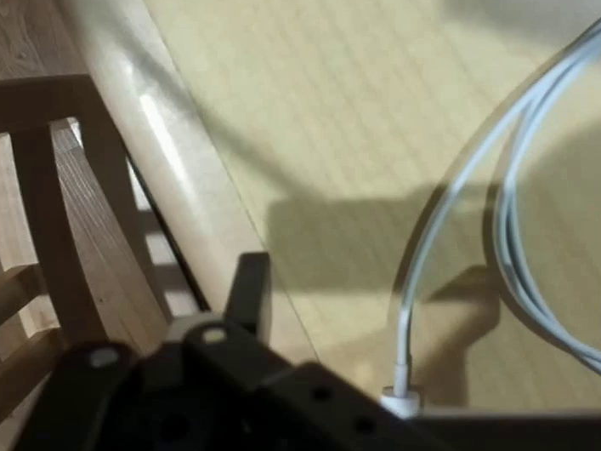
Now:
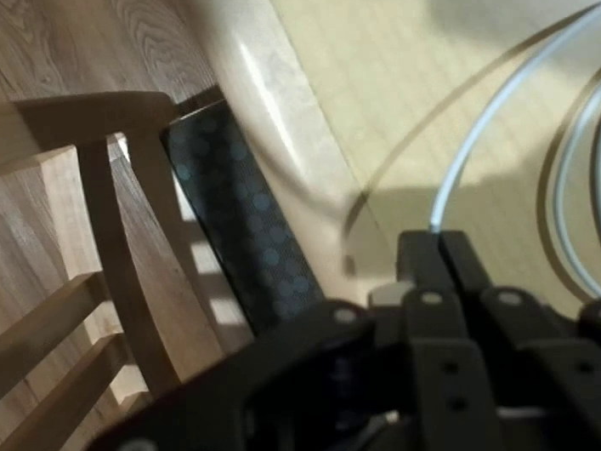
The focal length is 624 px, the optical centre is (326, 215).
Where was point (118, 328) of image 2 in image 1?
[55, 323]
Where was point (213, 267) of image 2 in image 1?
[168, 259]
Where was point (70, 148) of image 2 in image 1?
[3, 135]
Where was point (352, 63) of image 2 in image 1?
[234, 67]
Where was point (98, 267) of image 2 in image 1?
[33, 260]
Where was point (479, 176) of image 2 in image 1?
[376, 196]
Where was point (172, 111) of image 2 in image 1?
hidden
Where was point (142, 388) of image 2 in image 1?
hidden
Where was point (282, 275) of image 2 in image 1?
hidden
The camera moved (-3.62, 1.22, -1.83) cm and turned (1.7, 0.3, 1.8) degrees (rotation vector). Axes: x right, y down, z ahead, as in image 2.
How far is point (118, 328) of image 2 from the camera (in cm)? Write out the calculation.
Same point in image 1: (55, 323)
Lens distortion: small
Corrected for the turn = (55, 323) rotated by (-1.7, -0.3, -1.8) degrees = (53, 351)
Disparity in x = 53 − 118 = -65 px
Pixels from centre = 53 − 326 = -273 px
Depth = (focal length × move right − pixels from centre × move ahead) ÷ disparity = (624 × (-3.62) − (-273) × (-1.83)) ÷ (-65) = (-2258.88 − 499.59) ÷ (-65) = -2758.47 ÷ (-65) = 42.4 cm
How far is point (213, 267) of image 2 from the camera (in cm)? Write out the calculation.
Same point in image 1: (168, 259)
Lens distortion: small
Corrected for the turn = (168, 259) rotated by (-1.7, -0.3, -1.8) degrees = (166, 283)
Disparity in x = 166 − 213 = -47 px
Pixels from centre = 166 − 326 = -160 px
Depth = (focal length × move right − pixels from centre × move ahead) ÷ disparity = (624 × (-3.62) − (-160) × (-1.83)) ÷ (-47) = (-2258.88 − 292.8) ÷ (-47) = -2551.68 ÷ (-47) = 54.3 cm
